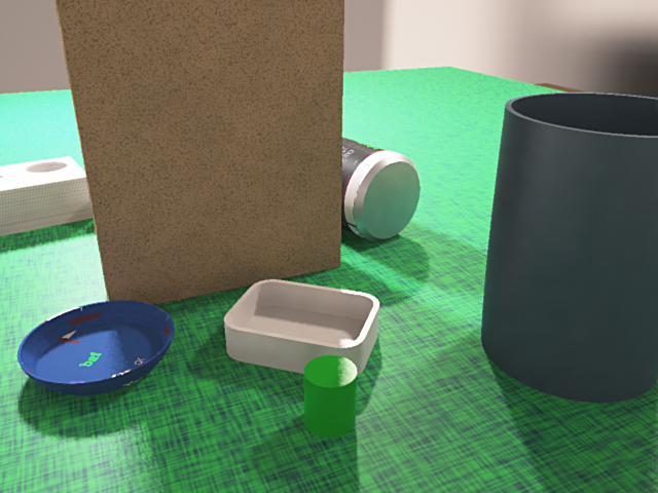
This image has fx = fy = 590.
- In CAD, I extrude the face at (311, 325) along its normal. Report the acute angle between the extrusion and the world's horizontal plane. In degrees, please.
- 90 degrees
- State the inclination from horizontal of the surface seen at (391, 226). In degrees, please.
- 90 degrees
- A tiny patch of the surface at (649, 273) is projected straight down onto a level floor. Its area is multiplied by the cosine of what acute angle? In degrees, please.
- 89 degrees
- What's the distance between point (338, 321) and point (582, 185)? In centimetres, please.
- 15.2 centimeters
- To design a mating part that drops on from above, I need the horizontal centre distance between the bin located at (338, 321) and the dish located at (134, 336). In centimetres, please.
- 10.4 centimeters
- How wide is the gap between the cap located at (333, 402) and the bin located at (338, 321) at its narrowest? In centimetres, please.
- 1.7 centimeters
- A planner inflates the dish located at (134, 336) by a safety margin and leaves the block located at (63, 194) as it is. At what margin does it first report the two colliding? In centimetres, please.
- 16.6 centimeters
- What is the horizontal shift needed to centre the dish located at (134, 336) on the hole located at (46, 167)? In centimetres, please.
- 24.8 centimeters
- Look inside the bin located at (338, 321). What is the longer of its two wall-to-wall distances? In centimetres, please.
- 6.9 centimeters
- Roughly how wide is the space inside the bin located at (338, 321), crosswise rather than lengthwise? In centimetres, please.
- 5.0 centimeters
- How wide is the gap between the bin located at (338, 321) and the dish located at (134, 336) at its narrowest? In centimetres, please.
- 2.6 centimeters
